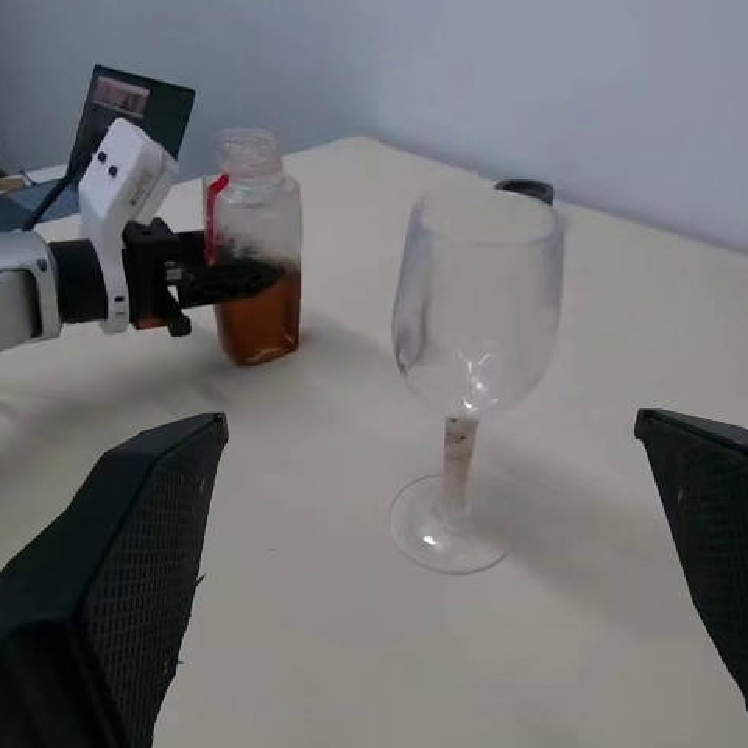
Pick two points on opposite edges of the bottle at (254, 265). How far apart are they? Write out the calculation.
Real span ≈ 15.3 cm
Edges: (254, 130), (254, 363)
Span in pixels = 363 - 130 = 233 px
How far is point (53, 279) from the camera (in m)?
0.326
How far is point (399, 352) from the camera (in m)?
0.252
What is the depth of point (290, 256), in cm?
39.7
